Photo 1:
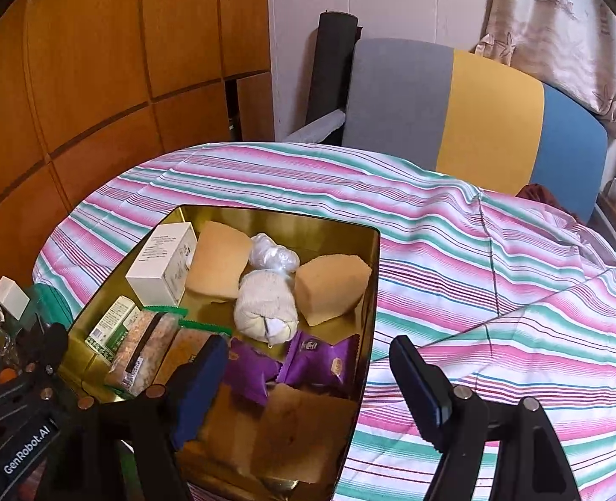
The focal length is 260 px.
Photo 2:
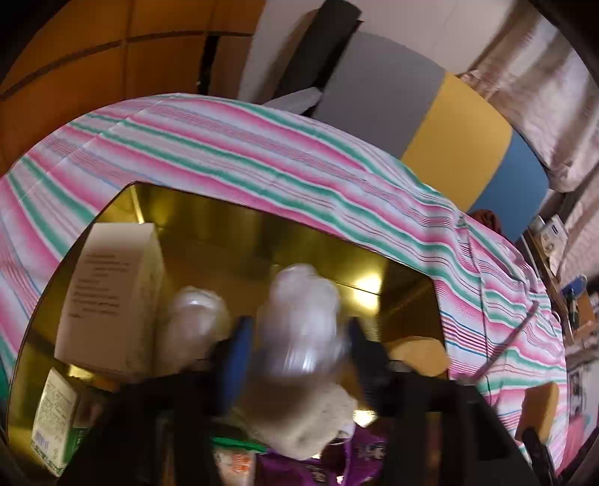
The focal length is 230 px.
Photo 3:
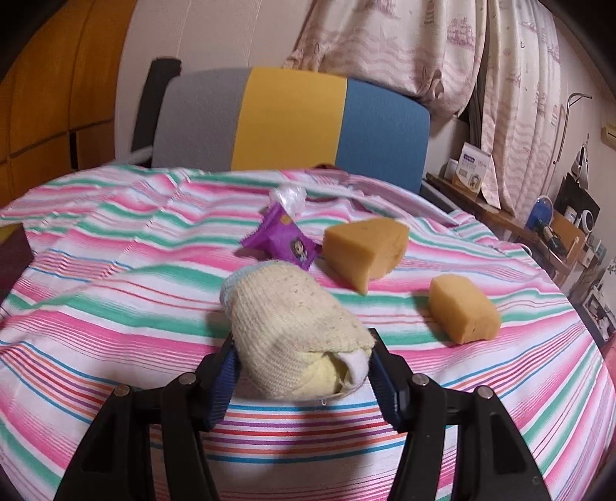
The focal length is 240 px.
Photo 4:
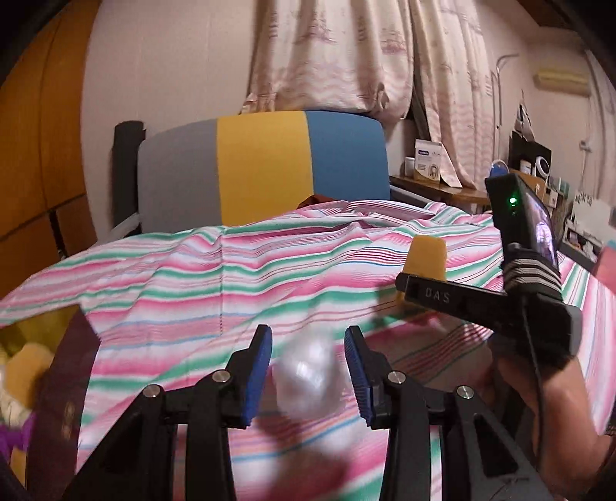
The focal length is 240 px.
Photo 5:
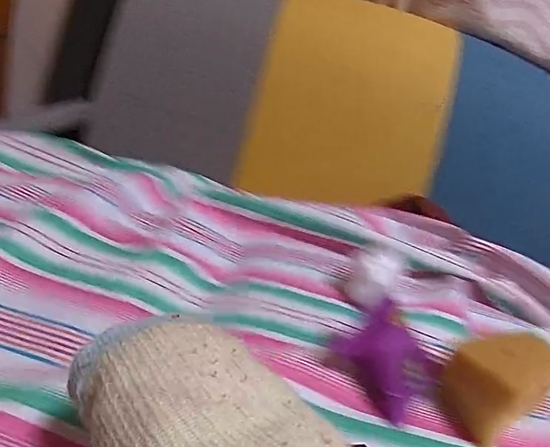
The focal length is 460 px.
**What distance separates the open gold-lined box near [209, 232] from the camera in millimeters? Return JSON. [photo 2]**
{"value_mm": 181}

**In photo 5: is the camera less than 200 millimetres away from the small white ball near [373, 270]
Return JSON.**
{"value": false}

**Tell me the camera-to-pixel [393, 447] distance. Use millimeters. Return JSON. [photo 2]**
{"value_mm": 41}

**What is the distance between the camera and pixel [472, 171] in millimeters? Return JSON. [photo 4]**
{"value_mm": 1208}

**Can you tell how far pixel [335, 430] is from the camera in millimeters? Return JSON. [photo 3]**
{"value_mm": 106}

